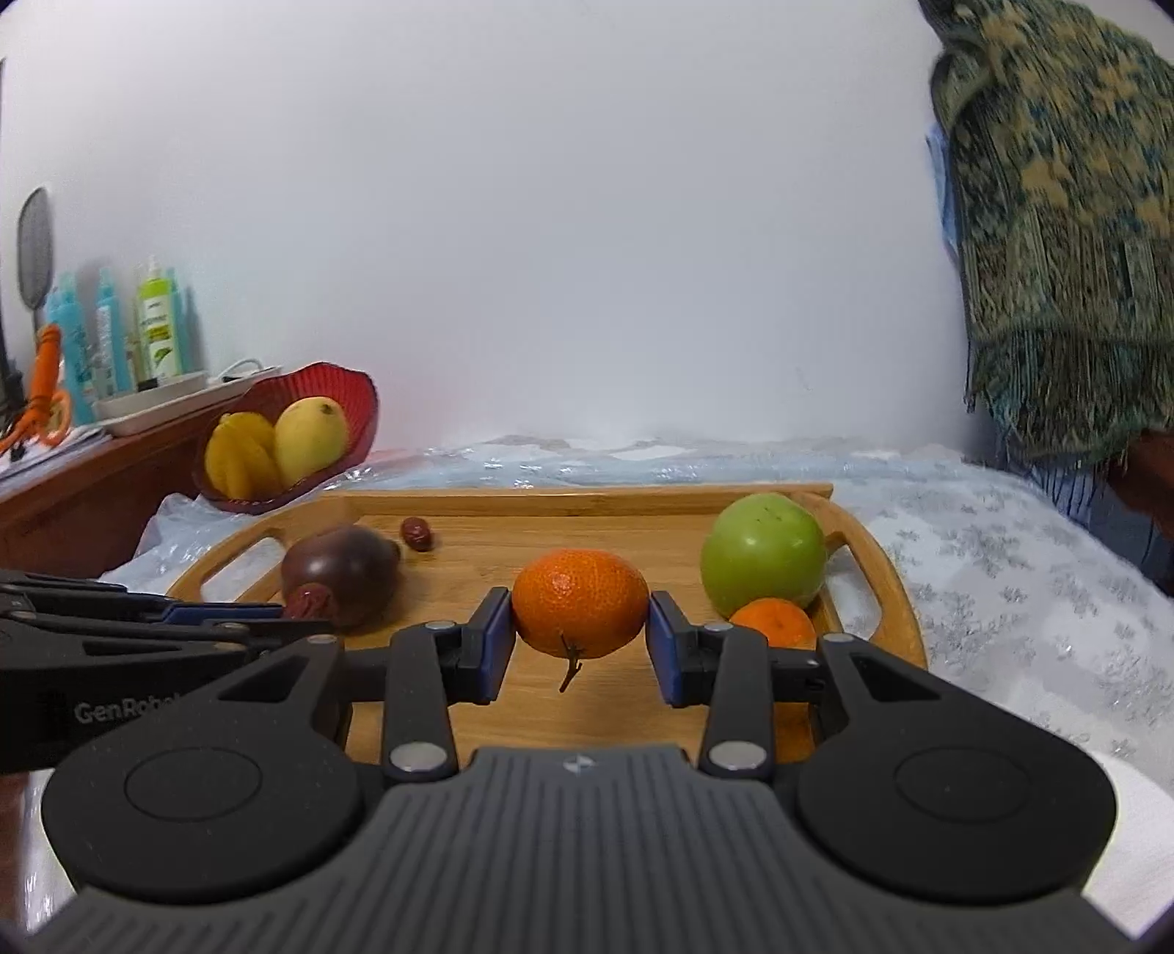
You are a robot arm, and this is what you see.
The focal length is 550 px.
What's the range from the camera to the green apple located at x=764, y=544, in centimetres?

It's 22cm away.

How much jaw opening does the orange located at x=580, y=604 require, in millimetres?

Roughly 33mm.

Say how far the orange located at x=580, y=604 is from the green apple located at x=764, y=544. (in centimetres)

12cm or so.

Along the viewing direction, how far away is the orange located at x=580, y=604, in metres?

The depth is 0.13m.

